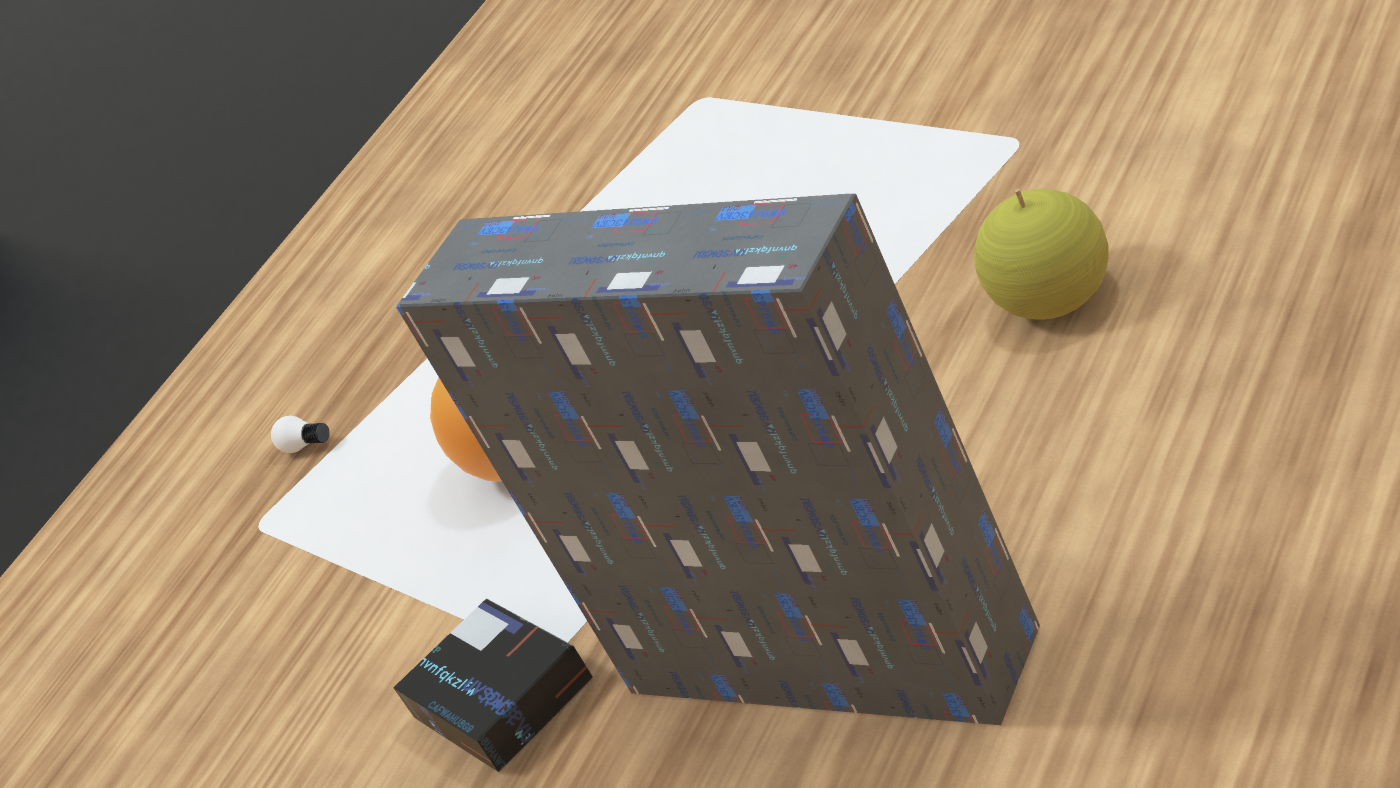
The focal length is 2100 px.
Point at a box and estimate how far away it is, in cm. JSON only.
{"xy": [493, 683], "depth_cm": 97.7}
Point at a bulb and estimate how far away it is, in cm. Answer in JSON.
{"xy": [297, 434], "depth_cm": 122.6}
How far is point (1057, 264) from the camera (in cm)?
101.9
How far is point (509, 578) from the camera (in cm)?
107.1
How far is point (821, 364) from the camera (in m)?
0.76
